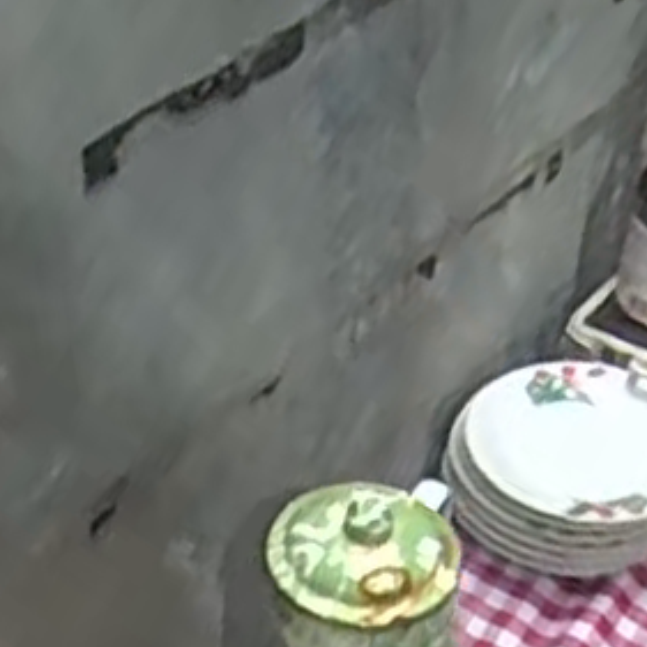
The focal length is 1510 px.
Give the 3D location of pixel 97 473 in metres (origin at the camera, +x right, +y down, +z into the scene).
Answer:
(-0.109, 0.072, 0.722)

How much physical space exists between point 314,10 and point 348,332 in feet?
0.73

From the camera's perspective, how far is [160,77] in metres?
0.65

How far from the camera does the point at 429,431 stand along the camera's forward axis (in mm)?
1012

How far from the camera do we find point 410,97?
0.83 m

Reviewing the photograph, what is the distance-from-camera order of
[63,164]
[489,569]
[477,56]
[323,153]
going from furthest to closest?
1. [489,569]
2. [477,56]
3. [323,153]
4. [63,164]

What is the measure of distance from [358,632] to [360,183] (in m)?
0.24

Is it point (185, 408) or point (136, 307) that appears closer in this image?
point (136, 307)

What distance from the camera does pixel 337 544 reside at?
758mm

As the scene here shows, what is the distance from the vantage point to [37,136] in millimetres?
600

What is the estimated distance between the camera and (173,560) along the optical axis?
2.671 ft

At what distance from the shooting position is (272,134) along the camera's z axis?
72.7cm

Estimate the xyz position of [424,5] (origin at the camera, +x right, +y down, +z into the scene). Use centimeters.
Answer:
(5.2, -16.5, 80.2)

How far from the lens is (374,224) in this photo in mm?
844

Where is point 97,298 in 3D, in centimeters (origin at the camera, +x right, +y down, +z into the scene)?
(-10.1, -1.1, 66.9)

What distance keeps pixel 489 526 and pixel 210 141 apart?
0.39m

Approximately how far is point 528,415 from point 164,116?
1.494 ft

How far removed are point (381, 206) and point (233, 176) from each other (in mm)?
159

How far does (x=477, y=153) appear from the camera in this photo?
0.92 metres

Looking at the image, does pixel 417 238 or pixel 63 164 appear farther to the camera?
pixel 417 238

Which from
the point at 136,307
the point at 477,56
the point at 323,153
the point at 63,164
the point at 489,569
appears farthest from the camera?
the point at 489,569

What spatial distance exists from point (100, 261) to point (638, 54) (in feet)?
1.76

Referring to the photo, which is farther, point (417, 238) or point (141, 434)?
point (417, 238)
